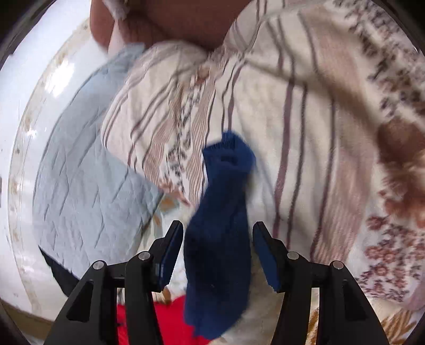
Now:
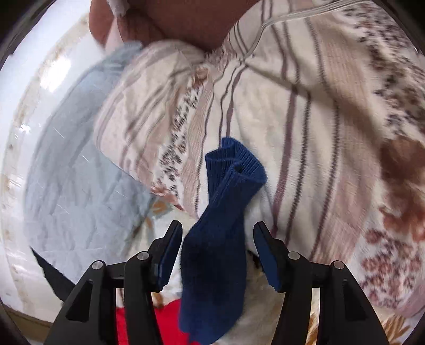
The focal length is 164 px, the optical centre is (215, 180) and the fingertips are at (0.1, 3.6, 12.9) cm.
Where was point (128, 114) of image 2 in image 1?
[134, 114]
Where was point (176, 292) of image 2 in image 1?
[183, 288]
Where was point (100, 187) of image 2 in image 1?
[107, 186]
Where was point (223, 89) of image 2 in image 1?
[224, 85]
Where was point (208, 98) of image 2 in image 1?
[210, 95]
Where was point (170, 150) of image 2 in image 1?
[176, 147]
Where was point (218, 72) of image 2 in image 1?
[219, 69]
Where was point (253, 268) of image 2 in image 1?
[257, 261]
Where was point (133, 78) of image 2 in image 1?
[137, 79]
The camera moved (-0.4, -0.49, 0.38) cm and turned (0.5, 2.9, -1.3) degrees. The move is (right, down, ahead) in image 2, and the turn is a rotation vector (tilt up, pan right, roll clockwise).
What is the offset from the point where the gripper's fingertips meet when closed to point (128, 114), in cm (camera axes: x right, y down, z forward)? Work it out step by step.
Same point in image 1: (134, 114)
Lens distortion: too large to triangulate
Depth by eye ≈ 21.1 cm
Right of the camera ≈ -13.3 cm
Down from the camera ≈ -10.2 cm
From the fingertips = (right, down, depth) − fingertips = (-13.3, -10.2, 21.1) − (0.1, 3.6, 12.9) = (-13.4, -13.8, 8.2) cm
Between the fingers? no
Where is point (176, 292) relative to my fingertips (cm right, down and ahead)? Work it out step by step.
Same point in image 1: (183, 288)
Lens distortion: too large to triangulate
Depth by eye ≈ 20.3 cm
Right of the camera ≈ -6.0 cm
Down from the camera ≈ 17.2 cm
From the fingertips = (right, down, depth) − fingertips = (-6.0, 17.2, 20.3) − (0.1, 3.6, 12.9) = (-6.1, 13.6, 7.4) cm
Between the fingers? no
